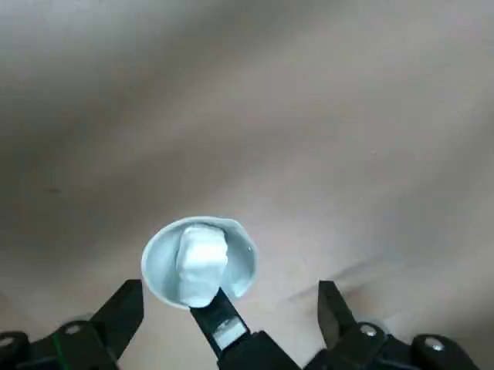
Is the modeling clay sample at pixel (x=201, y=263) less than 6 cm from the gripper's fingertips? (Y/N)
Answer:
Y
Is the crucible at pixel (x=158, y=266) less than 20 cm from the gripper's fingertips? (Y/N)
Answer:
Y
